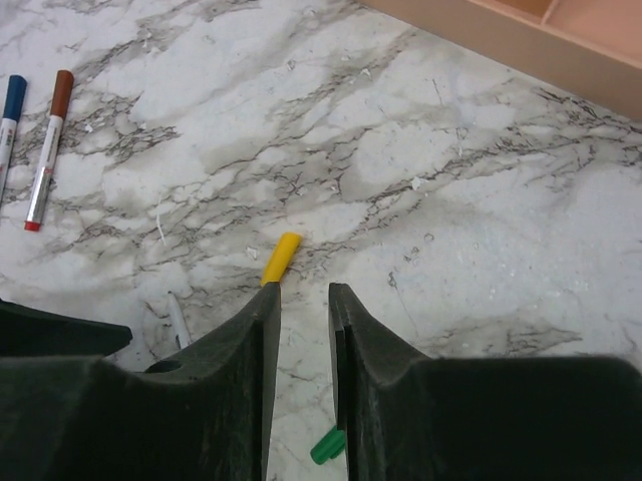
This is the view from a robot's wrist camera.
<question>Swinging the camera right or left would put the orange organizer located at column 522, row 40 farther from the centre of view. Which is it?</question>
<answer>left</answer>
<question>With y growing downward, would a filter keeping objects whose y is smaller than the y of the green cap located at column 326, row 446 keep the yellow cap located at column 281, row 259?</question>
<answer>yes</answer>
